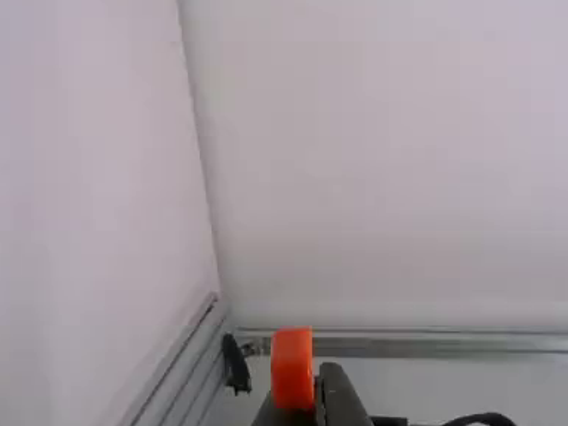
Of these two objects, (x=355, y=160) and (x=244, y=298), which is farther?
(x=244, y=298)

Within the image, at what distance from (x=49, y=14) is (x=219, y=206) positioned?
474mm

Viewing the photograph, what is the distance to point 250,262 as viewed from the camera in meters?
1.015

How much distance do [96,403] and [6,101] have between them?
0.338 metres

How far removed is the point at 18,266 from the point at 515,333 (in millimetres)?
764

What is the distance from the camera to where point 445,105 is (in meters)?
0.864

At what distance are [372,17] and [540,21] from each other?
0.241 metres

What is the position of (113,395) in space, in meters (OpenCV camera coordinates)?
(-0.197, 0.210, 0.681)

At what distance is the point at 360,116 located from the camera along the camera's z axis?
2.941 ft

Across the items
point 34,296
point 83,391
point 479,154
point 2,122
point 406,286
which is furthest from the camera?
point 406,286

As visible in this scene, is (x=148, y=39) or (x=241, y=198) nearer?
(x=148, y=39)

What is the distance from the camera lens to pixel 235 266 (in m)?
1.023

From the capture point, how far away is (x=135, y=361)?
734mm

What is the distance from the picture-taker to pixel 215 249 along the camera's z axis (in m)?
1.021

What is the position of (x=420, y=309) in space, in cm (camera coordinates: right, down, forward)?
(23.5, 16.5, 98.8)

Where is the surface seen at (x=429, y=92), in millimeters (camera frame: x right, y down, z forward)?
(221, -183, 862)

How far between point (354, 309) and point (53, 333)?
1.827ft

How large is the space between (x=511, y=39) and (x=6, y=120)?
669 millimetres

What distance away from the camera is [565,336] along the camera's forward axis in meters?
0.922

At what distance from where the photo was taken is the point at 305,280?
1007 millimetres

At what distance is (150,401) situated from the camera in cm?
73.9

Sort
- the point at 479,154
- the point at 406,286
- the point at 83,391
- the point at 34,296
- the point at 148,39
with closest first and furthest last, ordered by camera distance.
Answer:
1. the point at 34,296
2. the point at 83,391
3. the point at 148,39
4. the point at 479,154
5. the point at 406,286

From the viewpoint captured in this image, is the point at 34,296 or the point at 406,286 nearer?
the point at 34,296
